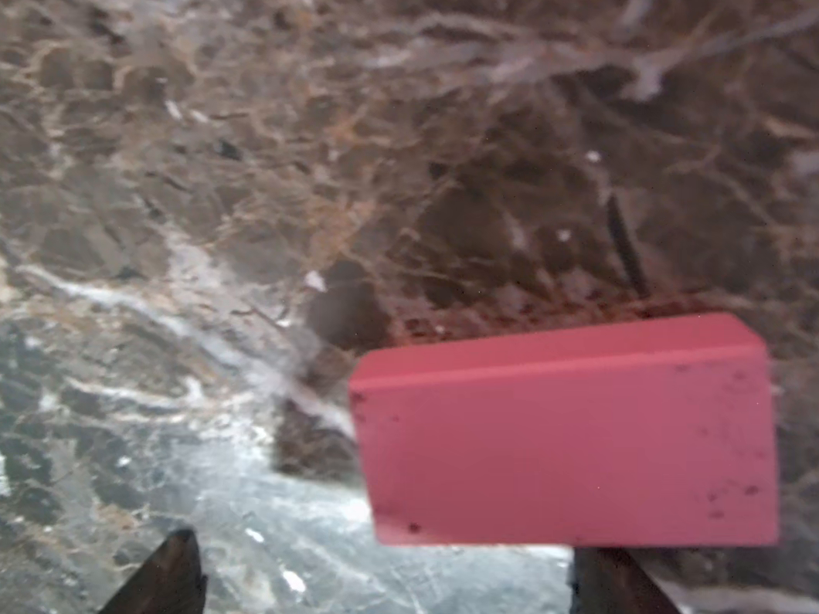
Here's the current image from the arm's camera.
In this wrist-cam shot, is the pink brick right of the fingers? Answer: yes
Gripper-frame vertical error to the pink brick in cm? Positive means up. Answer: 3
